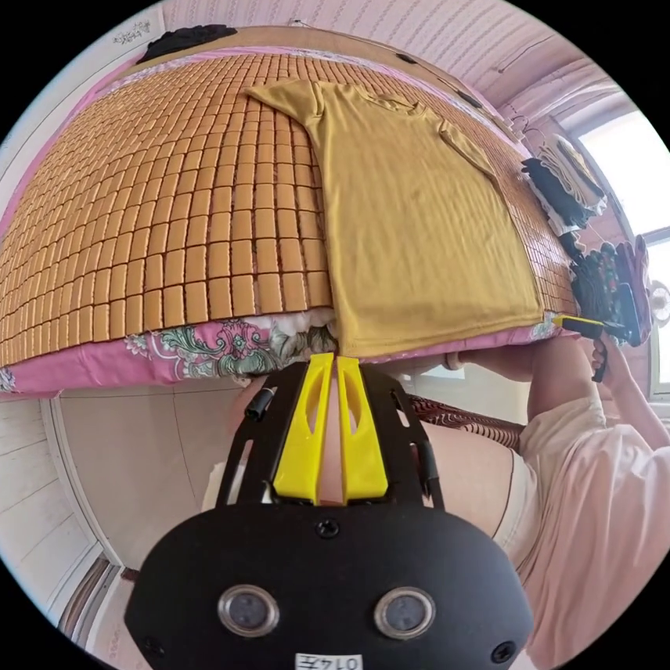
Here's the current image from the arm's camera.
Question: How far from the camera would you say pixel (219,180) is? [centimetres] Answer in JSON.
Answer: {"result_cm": 20.1}

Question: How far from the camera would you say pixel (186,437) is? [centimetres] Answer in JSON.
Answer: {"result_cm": 57.4}

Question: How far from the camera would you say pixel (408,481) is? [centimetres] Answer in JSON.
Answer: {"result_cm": 5.7}

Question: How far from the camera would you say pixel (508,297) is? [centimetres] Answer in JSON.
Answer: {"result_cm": 32.1}

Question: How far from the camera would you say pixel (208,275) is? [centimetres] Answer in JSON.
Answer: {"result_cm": 18.8}

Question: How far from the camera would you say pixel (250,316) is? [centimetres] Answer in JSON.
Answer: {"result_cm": 19.9}

